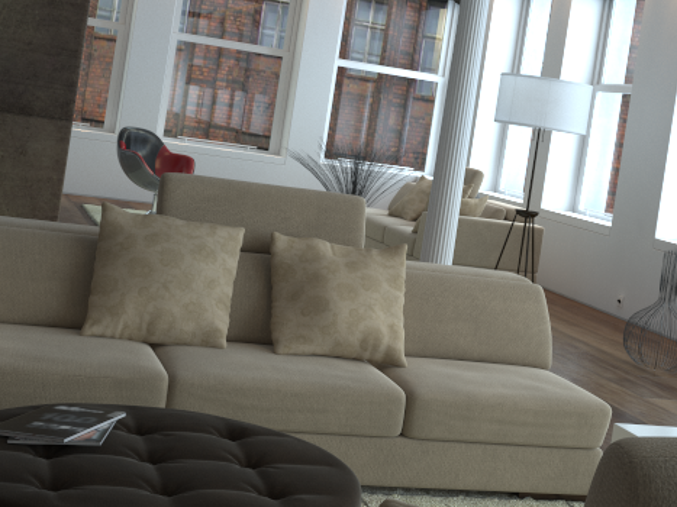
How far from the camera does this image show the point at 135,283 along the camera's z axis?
4.43m

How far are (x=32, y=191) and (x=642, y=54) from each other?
16.9 feet

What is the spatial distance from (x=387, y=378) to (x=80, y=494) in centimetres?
173

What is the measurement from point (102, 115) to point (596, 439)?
1023 centimetres

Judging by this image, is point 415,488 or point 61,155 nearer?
point 415,488

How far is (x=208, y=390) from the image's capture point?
412cm

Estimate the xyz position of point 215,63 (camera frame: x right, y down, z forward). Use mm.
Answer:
(-1353, -2099, 14164)

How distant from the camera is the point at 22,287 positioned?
446 cm

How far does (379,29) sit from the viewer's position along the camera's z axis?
14643 millimetres

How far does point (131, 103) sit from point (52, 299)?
30.9 ft

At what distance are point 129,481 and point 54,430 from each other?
1.08ft

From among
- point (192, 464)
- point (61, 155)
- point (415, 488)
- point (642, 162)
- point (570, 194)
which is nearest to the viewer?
point (192, 464)

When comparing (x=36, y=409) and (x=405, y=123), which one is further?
(x=405, y=123)

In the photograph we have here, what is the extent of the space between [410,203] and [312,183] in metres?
2.99

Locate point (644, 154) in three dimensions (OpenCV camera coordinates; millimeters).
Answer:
(2353, -759, 9730)

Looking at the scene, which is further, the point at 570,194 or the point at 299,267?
the point at 570,194

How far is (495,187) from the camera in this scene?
1327 cm

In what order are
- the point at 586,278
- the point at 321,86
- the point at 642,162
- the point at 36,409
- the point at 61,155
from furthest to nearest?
the point at 321,86 → the point at 586,278 → the point at 642,162 → the point at 61,155 → the point at 36,409

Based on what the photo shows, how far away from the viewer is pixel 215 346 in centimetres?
448

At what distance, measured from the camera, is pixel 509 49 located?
13.1 meters

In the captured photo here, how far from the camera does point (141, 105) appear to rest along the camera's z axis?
44.9 feet

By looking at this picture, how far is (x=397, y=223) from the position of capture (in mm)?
11024

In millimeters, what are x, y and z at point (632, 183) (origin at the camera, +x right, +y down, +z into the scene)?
(2289, -542, 9864)
